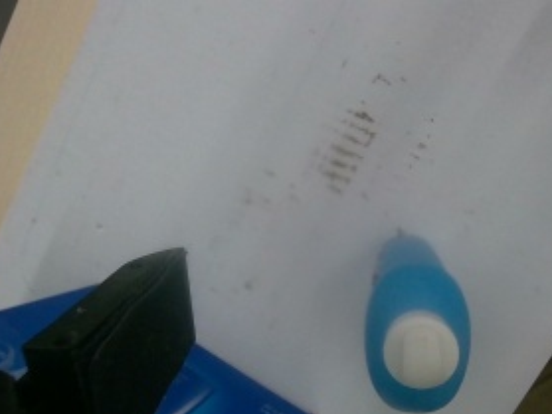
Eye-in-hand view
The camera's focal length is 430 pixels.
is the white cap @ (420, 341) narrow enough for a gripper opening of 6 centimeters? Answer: Yes
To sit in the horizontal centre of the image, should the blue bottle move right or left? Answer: Left
